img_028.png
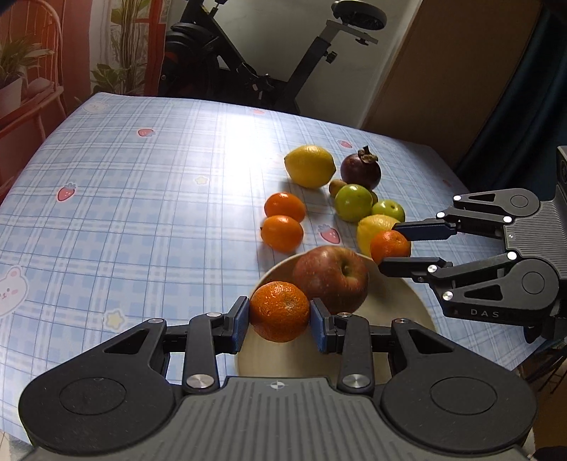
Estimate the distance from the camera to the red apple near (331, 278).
186 millimetres
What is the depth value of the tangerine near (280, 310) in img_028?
135 millimetres
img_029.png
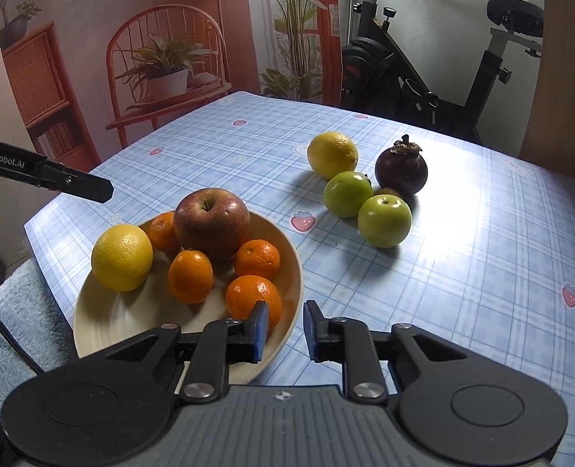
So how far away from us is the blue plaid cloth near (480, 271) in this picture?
218 millimetres
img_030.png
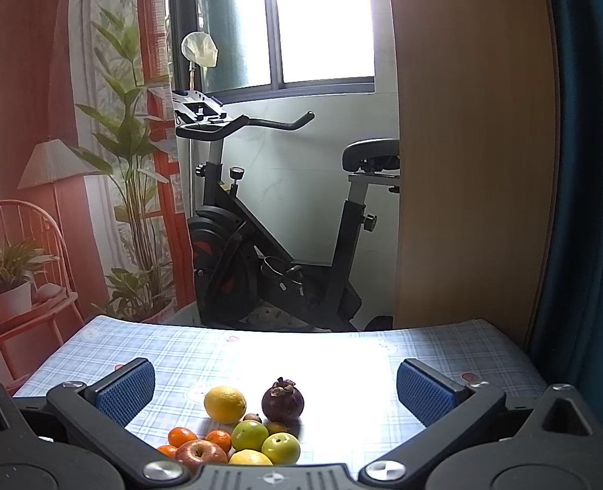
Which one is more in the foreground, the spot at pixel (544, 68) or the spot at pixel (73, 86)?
the spot at pixel (544, 68)
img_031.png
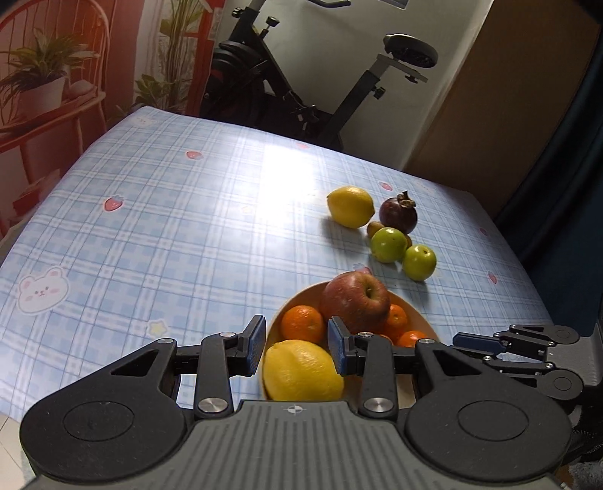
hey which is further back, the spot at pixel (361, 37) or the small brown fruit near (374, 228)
the spot at pixel (361, 37)
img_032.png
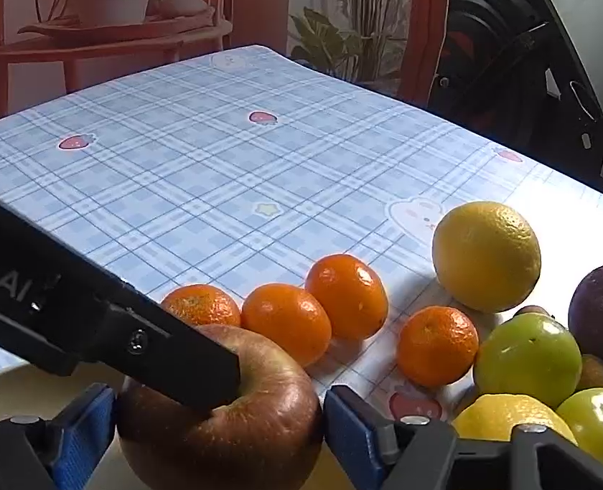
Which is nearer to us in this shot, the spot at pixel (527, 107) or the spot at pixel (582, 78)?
the spot at pixel (582, 78)
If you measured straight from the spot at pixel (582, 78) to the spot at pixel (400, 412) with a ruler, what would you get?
961 millimetres
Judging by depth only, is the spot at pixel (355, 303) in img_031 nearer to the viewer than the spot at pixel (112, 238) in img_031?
yes
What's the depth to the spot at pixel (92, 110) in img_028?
355 millimetres
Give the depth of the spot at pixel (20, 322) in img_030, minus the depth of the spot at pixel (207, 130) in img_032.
426 millimetres
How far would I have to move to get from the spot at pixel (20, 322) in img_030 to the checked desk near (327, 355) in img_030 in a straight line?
865 millimetres
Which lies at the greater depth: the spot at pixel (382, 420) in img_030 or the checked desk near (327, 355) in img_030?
the checked desk near (327, 355) in img_030
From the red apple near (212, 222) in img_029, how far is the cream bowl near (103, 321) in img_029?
129 millimetres
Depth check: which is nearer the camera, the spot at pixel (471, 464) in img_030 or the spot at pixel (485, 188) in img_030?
the spot at pixel (471, 464) in img_030
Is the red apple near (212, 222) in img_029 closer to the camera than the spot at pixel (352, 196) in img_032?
yes
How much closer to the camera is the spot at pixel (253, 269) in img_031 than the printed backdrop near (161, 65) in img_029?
471 millimetres
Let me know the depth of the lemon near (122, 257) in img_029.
205 millimetres
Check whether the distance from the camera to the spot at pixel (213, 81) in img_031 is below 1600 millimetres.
yes
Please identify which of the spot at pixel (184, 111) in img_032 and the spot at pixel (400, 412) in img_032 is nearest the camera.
the spot at pixel (400, 412) in img_032
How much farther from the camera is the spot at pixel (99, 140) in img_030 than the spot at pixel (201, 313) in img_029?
814 millimetres
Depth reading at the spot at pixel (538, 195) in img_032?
397 millimetres
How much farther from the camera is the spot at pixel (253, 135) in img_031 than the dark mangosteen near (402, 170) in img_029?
224 millimetres
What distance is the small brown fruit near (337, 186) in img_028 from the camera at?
333 millimetres
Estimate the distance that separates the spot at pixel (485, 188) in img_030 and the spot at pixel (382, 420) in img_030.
446 millimetres
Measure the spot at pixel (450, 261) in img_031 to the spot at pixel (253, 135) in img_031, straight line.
415 millimetres
